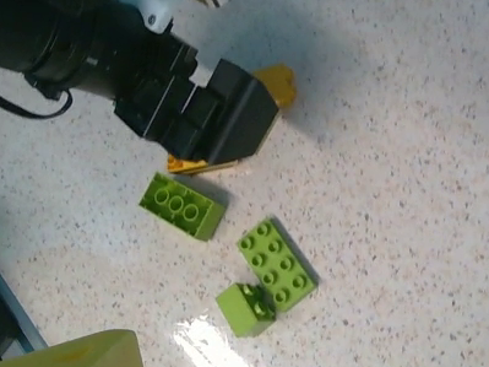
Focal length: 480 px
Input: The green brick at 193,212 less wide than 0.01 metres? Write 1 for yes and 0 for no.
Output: 0
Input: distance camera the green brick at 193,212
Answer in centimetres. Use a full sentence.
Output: The green brick at 193,212 has a depth from the camera of 37.8 centimetres.
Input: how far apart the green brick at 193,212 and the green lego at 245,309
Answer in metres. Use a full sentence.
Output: Measured point to point, the green brick at 193,212 and the green lego at 245,309 are 0.096 metres apart.
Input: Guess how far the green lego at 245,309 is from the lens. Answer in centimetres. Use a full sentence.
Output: From the lens, the green lego at 245,309 is about 32.2 centimetres away.
